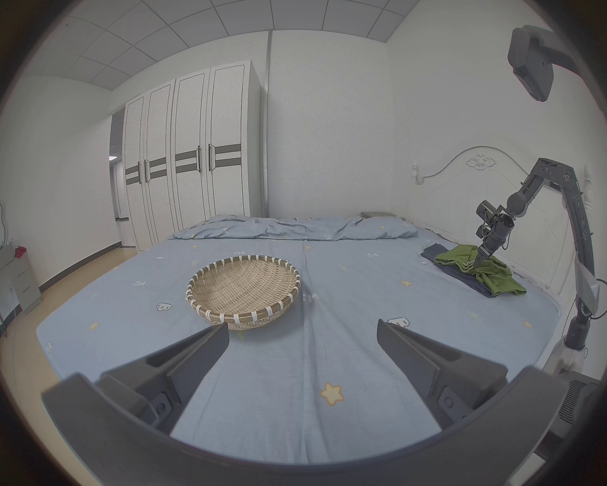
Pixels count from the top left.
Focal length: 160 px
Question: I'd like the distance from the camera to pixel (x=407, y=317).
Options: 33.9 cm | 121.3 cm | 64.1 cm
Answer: 33.9 cm

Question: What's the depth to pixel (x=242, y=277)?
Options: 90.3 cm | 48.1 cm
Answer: 48.1 cm

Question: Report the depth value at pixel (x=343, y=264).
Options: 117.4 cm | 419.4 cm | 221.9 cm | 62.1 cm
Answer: 62.1 cm

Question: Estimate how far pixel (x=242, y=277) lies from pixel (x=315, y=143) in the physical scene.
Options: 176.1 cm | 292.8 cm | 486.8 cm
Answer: 176.1 cm

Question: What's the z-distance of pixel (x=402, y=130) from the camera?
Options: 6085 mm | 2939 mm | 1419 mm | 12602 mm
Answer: 1419 mm

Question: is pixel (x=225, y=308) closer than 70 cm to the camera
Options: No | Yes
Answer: Yes

